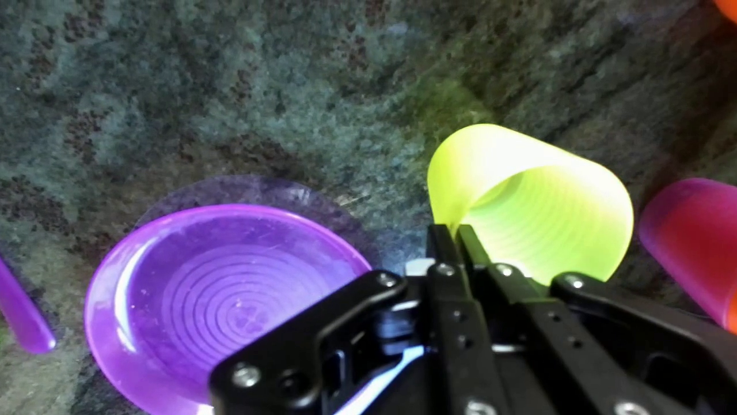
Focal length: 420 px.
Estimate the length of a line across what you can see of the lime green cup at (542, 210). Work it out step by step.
Actual span ≈ 9.3 cm
Endpoints: (431, 158), (626, 250)
Apparent span = √((626 − 431)² + (250 − 158)²) = 216 px
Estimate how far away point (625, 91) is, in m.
0.24
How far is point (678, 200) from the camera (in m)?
0.25
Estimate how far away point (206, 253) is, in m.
0.26
